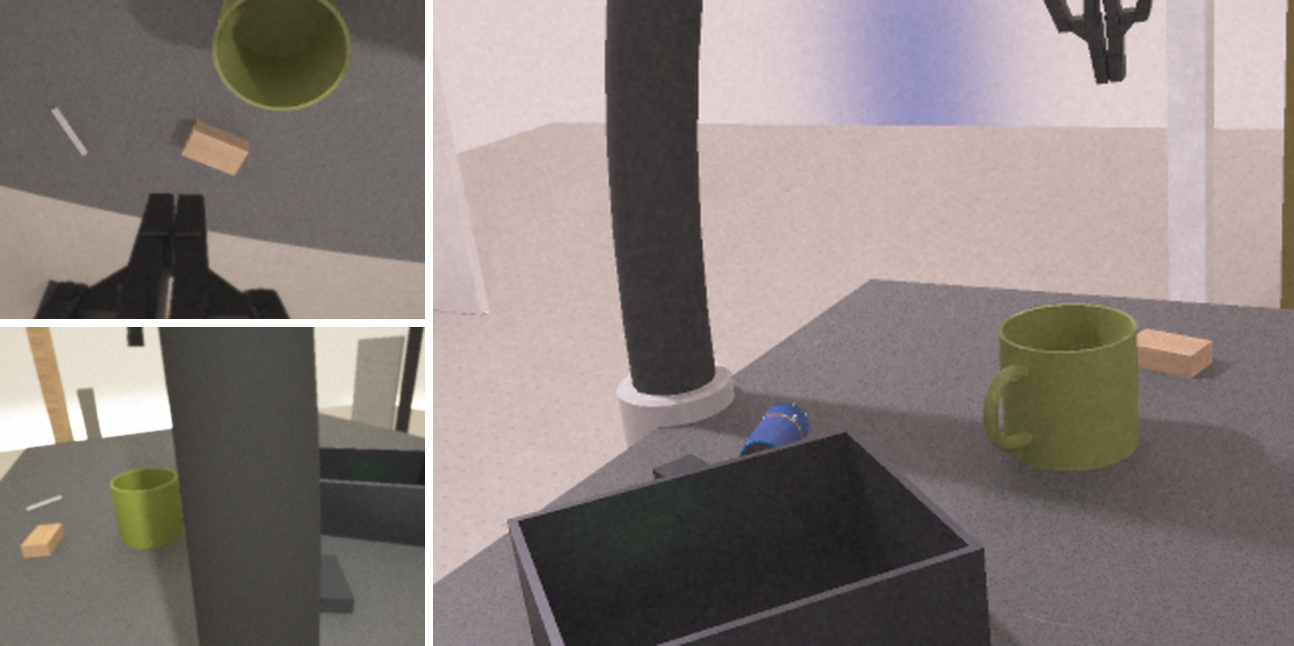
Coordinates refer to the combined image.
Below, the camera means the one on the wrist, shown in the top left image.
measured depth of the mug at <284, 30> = 33 centimeters.
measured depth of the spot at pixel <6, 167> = 48 centimeters.
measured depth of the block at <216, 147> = 40 centimeters.
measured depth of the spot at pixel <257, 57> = 34 centimeters.
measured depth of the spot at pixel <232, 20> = 33 centimeters.
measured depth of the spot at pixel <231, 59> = 31 centimeters.
